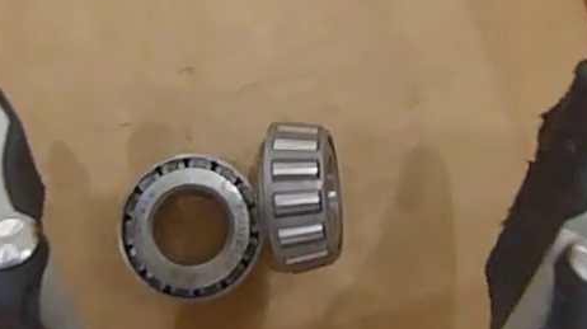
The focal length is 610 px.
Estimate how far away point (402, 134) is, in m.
0.176
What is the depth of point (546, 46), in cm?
18.2
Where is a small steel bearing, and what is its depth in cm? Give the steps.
Pixel: (192, 173)
Edge pixels: (191, 154), (191, 299)
Span in pixels = 299 − 154 = 145 px
Physical span ≈ 3.7 cm
Depth = focal length × physical span / span in pixels = 610 × 3.7 / 145 = 15.6 cm
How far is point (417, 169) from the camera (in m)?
0.174
